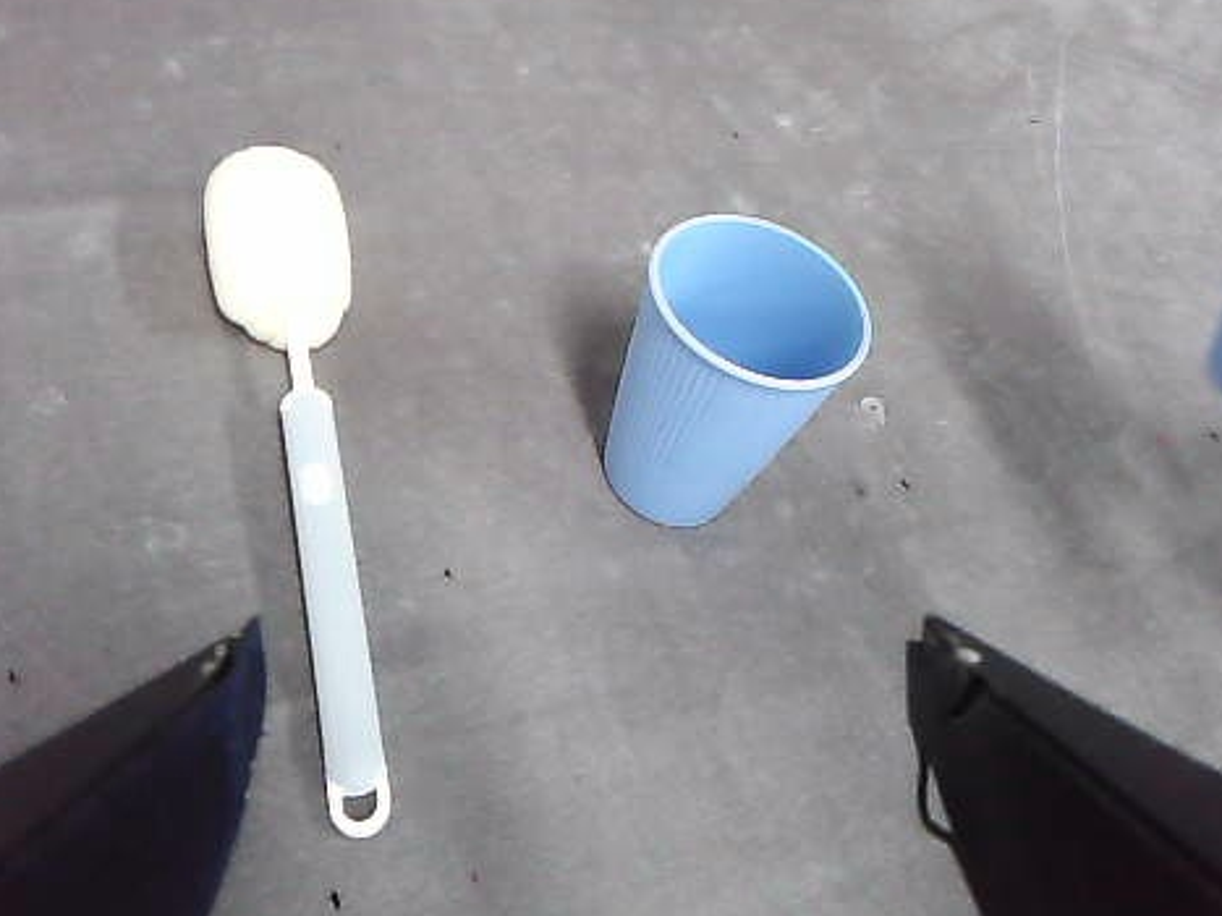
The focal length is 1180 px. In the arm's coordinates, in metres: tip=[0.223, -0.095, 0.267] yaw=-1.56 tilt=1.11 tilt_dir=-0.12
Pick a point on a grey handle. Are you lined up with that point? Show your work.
Grey handle: pixel (346, 697)
Where the gripper would land, going straight down: below the picture
Gap right in the picture ≈ -0.018 m
Gap up in the picture ≈ 0.126 m
Picture right, in the arm's axes = (cos(yaw), sin(yaw)) = (cos(-1.56), sin(-1.56)) = (0.011, -1.000)
Picture up, in the arm's axes = (-sin(yaw), cos(yaw)) = (1.000, 0.011)
Move = gap right · picture right + gap up · picture up = -0.018 · (0.011, -1.000) + 0.126 · (1.000, 0.011) = (0.126, 0.019) m
Goal = tip + move = (0.223, -0.095) + (0.126, 0.019) = (0.349, -0.076) m
Length of the move = √(0.126² + 0.019²) = 0.127 m
Lined up (within 0.02 m)? 0.127 ≥ 0.02, so no
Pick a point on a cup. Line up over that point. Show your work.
Cup: pixel (754, 323)
Where the gripper would land, going straight down: below the picture
Gap right in the picture ≈ 0.114 m
Gap up in the picture ≈ 0.271 m
Picture right, in the arm's axes = (cos(yaw), sin(yaw)) = (cos(-1.56), sin(-1.56)) = (0.011, -1.000)
Picture up, in the arm's axes = (-sin(yaw), cos(yaw)) = (1.000, 0.011)
Move = gap right · picture right + gap up · picture up = 0.114 · (0.011, -1.000) + 0.271 · (1.000, 0.011) = (0.272, -0.111) m
Goal = tip + move = (0.223, -0.095) + (0.272, -0.111) = (0.495, -0.206) m
Length of the move = √(0.272² + (-0.111)²) = 0.294 m
Lined up to begin with (within 0.02 m)? 0.294 ≥ 0.02, so no
